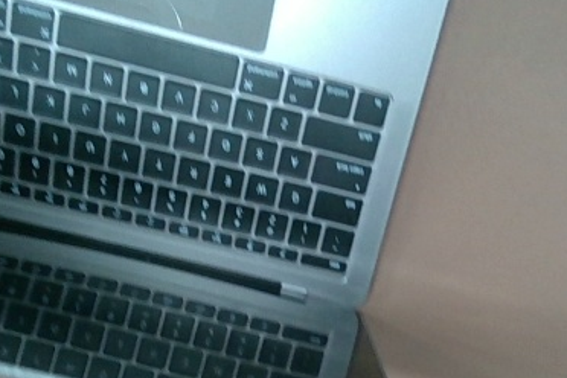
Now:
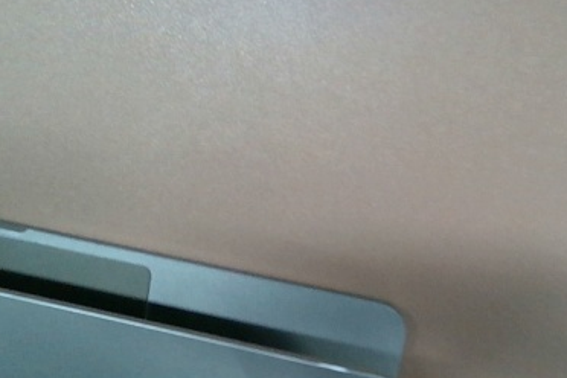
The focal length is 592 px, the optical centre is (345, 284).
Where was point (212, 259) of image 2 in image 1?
out of view
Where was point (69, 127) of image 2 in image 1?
out of view
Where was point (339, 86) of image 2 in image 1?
out of view
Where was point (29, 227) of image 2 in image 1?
out of view
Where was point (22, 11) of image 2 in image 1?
out of view
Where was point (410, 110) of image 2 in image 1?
out of view
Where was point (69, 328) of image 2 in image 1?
out of view
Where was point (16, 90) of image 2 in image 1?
out of view
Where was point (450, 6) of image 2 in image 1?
out of view
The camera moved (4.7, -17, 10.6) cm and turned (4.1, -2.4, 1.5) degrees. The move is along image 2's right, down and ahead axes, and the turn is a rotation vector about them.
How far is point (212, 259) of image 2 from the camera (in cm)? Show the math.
Match in image 1: out of view, so can't triangulate
Estimated depth: about 19.4 cm
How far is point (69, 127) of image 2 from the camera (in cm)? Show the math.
Match in image 1: out of view, so can't triangulate
Estimated depth: about 18.6 cm
